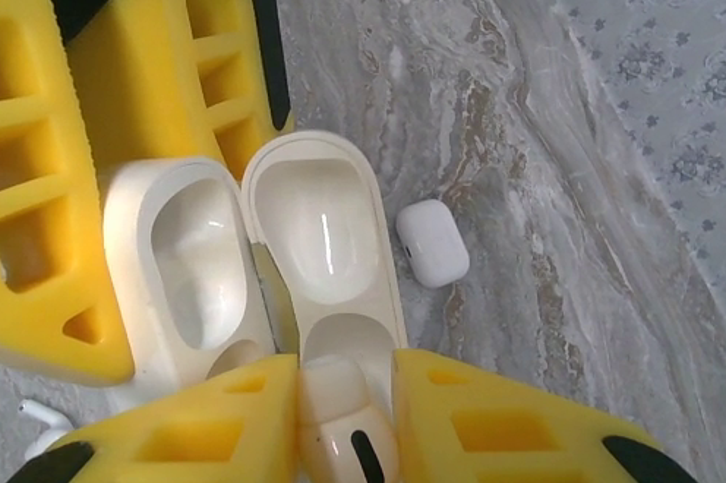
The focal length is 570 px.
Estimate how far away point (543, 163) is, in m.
0.506
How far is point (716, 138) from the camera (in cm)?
53.9
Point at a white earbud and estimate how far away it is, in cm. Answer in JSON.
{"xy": [346, 448], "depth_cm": 8.3}
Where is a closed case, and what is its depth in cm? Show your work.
Location: (431, 243)
Edges: (417, 203), (449, 282)
Span in the image = sqrt((449 - 417)^2 + (282 - 203)^2) = 85 px
True span ≈ 5.8 cm
Distance = focal length * true span / span in the image = 570 * 5.8 / 85 = 38.9 cm
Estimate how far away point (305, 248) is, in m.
0.096
